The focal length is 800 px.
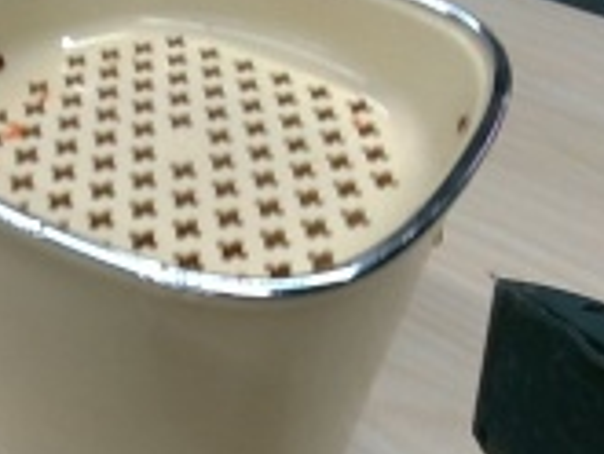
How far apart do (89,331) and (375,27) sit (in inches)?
5.16

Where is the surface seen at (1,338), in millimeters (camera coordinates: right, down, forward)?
(-72, 27, 181)

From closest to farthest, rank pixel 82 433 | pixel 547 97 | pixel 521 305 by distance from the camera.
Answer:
pixel 521 305 → pixel 82 433 → pixel 547 97

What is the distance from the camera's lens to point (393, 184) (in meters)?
0.218

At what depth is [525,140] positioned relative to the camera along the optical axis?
435mm

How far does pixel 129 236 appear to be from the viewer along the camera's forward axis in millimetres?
188

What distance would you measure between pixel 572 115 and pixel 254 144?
283 mm

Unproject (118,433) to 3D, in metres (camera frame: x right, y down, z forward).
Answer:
(-0.045, 0.052, 0.193)

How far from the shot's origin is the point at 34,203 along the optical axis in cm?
19.0

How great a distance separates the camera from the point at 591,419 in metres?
0.085

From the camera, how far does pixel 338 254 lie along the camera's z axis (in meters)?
0.194

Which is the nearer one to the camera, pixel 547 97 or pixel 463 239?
pixel 463 239

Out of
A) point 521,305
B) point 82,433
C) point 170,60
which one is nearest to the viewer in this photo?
point 521,305

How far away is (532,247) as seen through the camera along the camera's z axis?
0.372 meters

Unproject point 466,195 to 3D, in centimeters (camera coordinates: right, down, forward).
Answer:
(7.2, -1.4, 39.3)

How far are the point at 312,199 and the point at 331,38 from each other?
0.064 m

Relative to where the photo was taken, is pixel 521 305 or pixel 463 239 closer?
pixel 521 305

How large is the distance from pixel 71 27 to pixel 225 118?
6.3cm

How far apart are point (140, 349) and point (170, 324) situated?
0.012 m

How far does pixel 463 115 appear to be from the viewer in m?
0.217

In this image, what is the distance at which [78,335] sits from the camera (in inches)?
6.52

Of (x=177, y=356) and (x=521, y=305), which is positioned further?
(x=177, y=356)

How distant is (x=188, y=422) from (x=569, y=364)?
0.117 m
